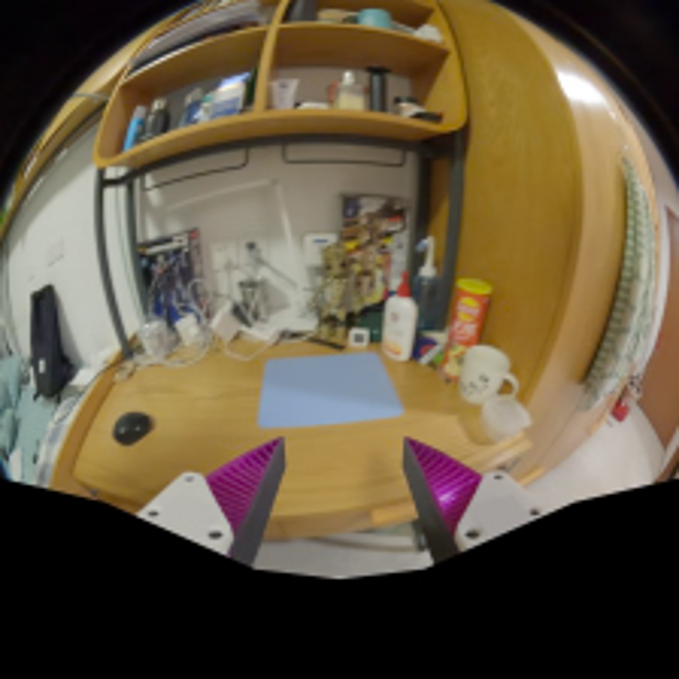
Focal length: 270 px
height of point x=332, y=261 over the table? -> It's 191 mm up.
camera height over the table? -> It's 359 mm up.
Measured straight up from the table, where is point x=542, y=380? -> Its height is 104 mm.
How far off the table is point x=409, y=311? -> It's 128 mm up.
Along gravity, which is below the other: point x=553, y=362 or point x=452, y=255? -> Point x=553, y=362 is lower.
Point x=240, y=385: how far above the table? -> It's 0 mm up.
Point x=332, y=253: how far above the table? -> It's 212 mm up.
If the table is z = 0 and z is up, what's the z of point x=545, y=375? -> Its height is 116 mm.
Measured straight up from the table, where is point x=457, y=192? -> Its height is 392 mm.
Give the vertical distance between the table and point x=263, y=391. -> It's 0 mm up.
